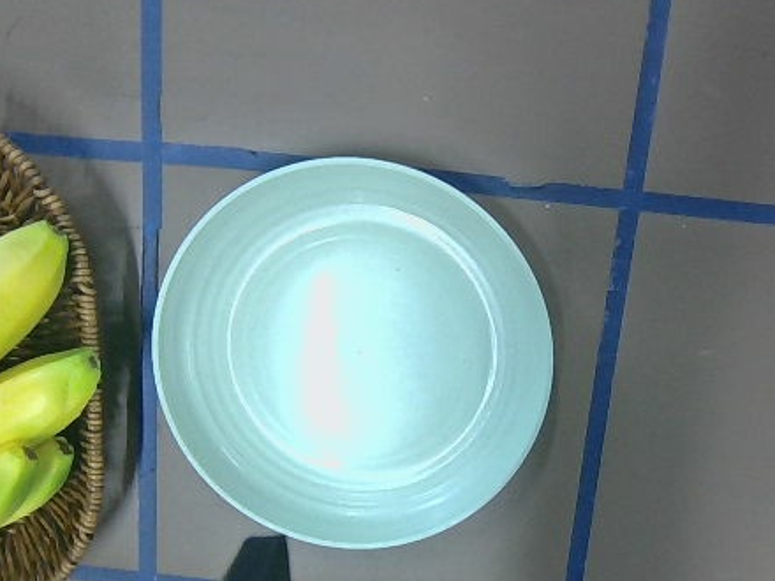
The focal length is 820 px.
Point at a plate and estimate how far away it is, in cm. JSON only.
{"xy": [351, 345], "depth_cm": 42.2}
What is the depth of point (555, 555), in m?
0.46
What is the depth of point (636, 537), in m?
0.46
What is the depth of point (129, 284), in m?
0.42
